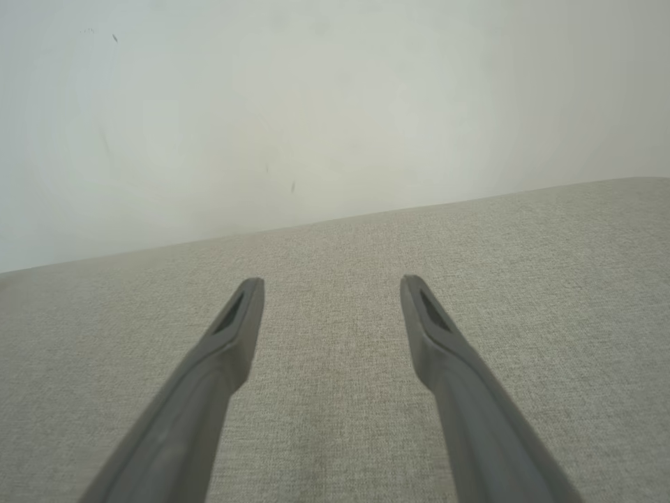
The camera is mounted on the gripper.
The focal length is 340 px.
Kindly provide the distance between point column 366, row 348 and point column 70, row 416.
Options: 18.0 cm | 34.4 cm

18.0 cm

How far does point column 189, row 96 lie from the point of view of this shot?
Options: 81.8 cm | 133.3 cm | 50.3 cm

50.3 cm

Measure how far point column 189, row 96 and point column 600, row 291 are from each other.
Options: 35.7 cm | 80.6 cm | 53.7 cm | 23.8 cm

53.7 cm

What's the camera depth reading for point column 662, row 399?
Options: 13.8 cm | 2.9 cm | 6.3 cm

13.8 cm

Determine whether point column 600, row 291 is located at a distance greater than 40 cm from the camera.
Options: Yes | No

No

